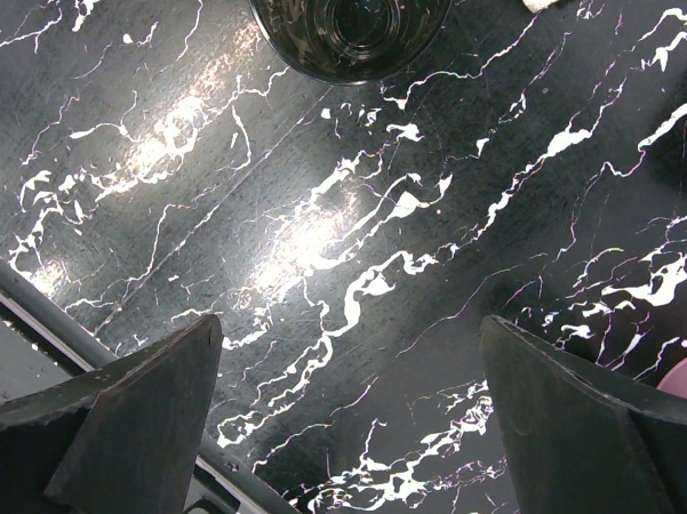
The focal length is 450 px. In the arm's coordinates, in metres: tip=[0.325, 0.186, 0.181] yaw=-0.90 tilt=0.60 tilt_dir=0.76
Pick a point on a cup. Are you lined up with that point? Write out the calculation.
Cup: pixel (343, 35)
Going straight down, the gripper lands at: (367, 228)
Gap right in the image ≈ -0.014 m
Gap up in the image ≈ 0.122 m
Image right, in the arm's axes = (cos(yaw), sin(yaw)) = (cos(-0.90), sin(-0.90)) = (0.622, -0.783)
Image up, in the arm's axes = (-sin(yaw), cos(yaw)) = (0.783, 0.622)
Move = gap right × image right + gap up × image up = -0.014 × (0.622, -0.783) + 0.122 × (0.783, 0.622) = (0.087, 0.087) m
Goal = tip + move = (0.325, 0.186) + (0.087, 0.087) = (0.412, 0.273) m
Distance to move = √(0.087² + 0.087²) = 0.123 m
Lined up (within 0.02 m)? 0.123 ≥ 0.02, so no
